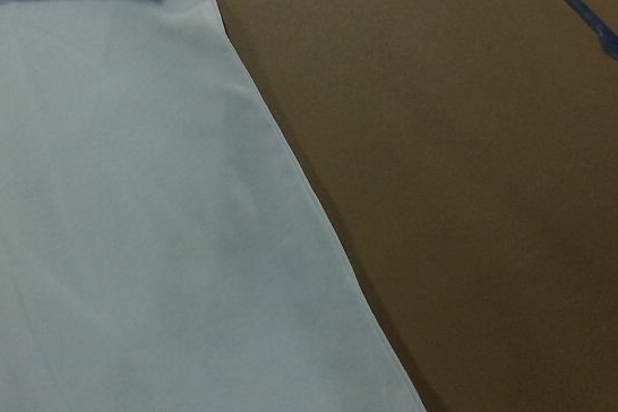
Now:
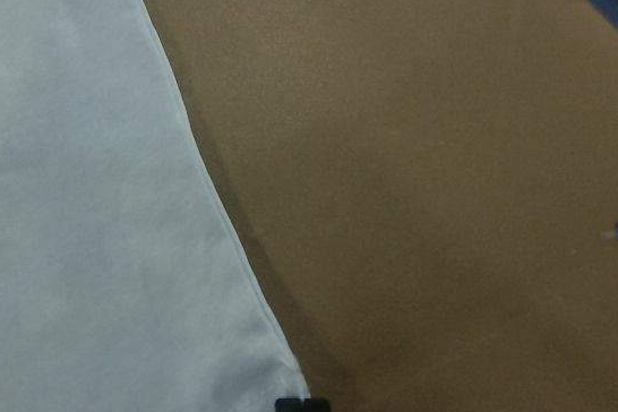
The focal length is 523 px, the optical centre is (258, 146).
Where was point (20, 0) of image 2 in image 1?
[198, 165]
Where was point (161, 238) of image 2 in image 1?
[351, 380]
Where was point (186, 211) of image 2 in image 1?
[366, 359]
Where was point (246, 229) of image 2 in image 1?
[415, 374]
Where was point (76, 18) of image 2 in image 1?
[247, 183]
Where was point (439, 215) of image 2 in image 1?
[570, 366]
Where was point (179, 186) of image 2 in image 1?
[358, 337]
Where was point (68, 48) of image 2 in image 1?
[247, 211]
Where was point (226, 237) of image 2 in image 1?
[401, 381]
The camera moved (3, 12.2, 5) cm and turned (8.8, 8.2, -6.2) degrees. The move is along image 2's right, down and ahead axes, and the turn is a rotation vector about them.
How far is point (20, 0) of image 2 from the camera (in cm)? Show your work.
Match in image 1: (198, 165)
Lens distortion: small
Without the rotation = (198, 165) rotated by (-8.8, -8.2, 6.2) degrees = (112, 237)
Disparity in y = 237 - 0 = 237 px
Pixels from centre = 237 - 146 = 91 px
Depth = (focal length * move down - pixels from centre * move ahead) / disparity = (523 * 12.2 - 91 * 5) / 237 = (6380.6 - 455) / 237 = 5925.6 / 237 = 25.0 cm
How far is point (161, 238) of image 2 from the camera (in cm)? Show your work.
Match in image 1: (351, 380)
Lens distortion: small
Without the rotation = (351, 380) rotated by (-8.8, -8.2, 6.2) degrees = (248, 486)
Disparity in y = 486 - 238 = 248 px
Pixels from centre = 486 - 146 = 340 px
Depth = (focal length * move down - pixels from centre * move ahead) / disparity = (523 * 12.2 - 340 * 5) / 248 = (6380.6 - 1700) / 248 = 4680.6 / 248 = 18.9 cm
